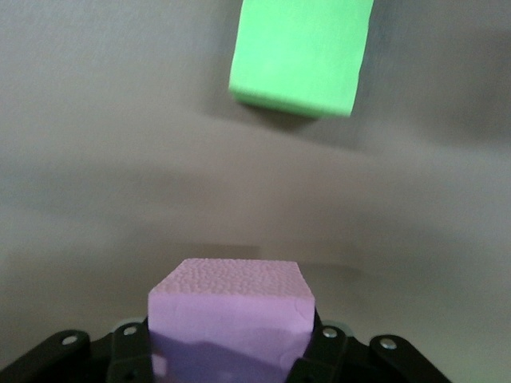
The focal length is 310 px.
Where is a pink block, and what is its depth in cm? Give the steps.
Location: (231, 321)
Endpoints: (148, 320), (313, 320)
Apparent size = 313 − 148 = 165 px
Actual size ≈ 5.8 cm
Depth = focal length × actual size ÷ apparent size = 310 × 5.8 ÷ 165 = 10.9 cm
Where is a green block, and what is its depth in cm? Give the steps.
Location: (297, 61)
Endpoints: (237, 40), (361, 61)
Apparent size = √((361 − 237)² + (61 − 40)²) = 126 px
Actual size ≈ 6.1 cm
Depth = focal length × actual size ÷ apparent size = 310 × 6.1 ÷ 126 = 15.0 cm
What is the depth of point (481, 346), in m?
0.239
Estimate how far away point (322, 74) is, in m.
0.152
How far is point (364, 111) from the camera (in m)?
0.201
